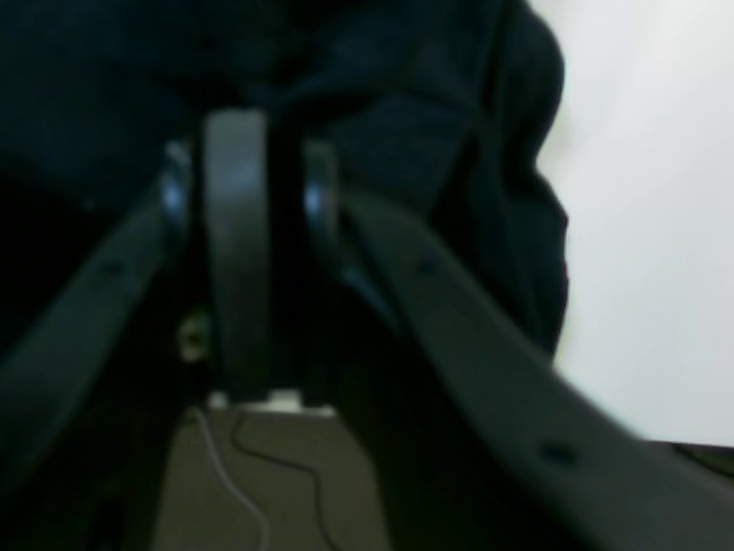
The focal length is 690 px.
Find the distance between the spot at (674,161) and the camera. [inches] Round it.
11 in
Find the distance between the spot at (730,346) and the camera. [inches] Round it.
12 in
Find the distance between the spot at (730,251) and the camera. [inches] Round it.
11 in
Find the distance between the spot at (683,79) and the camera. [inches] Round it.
11 in
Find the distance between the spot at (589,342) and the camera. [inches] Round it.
10 in
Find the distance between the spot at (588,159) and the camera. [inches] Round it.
10 in
